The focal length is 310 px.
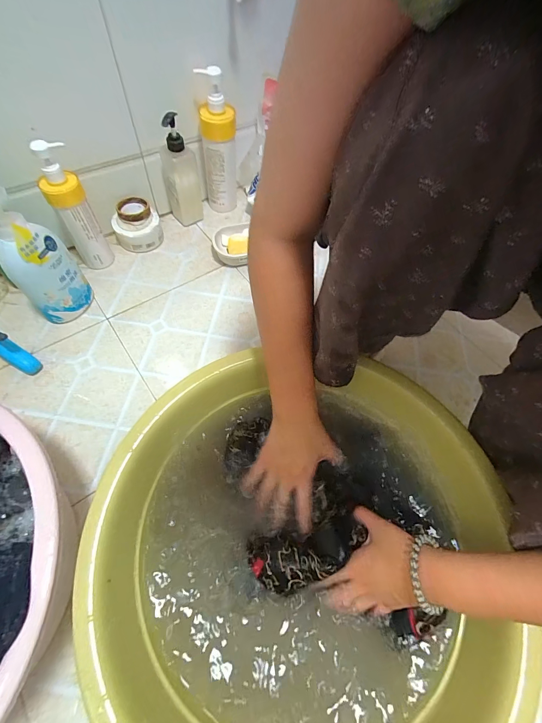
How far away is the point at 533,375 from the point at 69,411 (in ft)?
2.06

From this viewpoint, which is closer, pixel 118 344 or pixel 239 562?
pixel 239 562

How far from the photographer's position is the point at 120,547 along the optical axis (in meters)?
0.33

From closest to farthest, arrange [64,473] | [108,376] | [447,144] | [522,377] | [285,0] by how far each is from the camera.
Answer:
[447,144] < [522,377] < [64,473] < [108,376] < [285,0]

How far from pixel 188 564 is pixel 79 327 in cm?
49.0

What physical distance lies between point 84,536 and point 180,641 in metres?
0.16

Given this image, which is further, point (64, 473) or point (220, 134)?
point (220, 134)

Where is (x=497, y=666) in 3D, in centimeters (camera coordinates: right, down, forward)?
(22.2, 29.9, 30.8)

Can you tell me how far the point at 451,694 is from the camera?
1.010 ft

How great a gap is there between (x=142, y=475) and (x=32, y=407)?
1.070ft

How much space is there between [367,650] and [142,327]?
2.002 feet

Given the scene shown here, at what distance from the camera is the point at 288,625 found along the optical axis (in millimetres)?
352

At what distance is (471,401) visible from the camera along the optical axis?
0.59 metres

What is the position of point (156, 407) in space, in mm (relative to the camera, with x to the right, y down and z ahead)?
(-140, 56, 383)

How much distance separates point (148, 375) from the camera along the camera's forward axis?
0.58m

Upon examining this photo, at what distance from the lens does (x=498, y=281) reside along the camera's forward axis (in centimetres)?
22.6

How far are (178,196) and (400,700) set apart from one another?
917 mm

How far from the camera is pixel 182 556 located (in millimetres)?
373

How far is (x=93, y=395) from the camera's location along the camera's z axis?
1.833ft

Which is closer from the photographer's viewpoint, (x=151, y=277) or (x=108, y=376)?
(x=108, y=376)

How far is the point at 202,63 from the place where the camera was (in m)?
1.00

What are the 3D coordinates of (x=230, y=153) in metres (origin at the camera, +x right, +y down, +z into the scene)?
(-0.095, -0.485, 0.730)

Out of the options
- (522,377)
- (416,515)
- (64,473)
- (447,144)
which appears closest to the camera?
(447,144)
